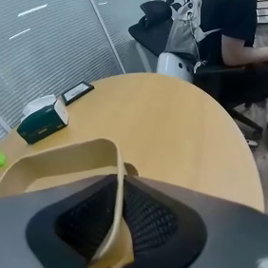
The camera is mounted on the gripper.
the spot at pixel x=163, y=72 range from camera (meters) = 0.71
the spot at pixel x=115, y=99 range from camera (meters) = 0.46
the spot at pixel x=81, y=123 range from camera (meters) = 0.42
the spot at pixel x=105, y=36 range from camera (meters) = 1.08
the spot at pixel x=90, y=68 range from camera (meters) = 1.06
the spot at pixel x=163, y=43 range from camera (meters) = 0.81
the spot at pixel x=233, y=60 camera depth (meters) = 0.50
true distance the spot at pixel x=115, y=99 to the spot at pixel x=163, y=72 (meters) = 0.40
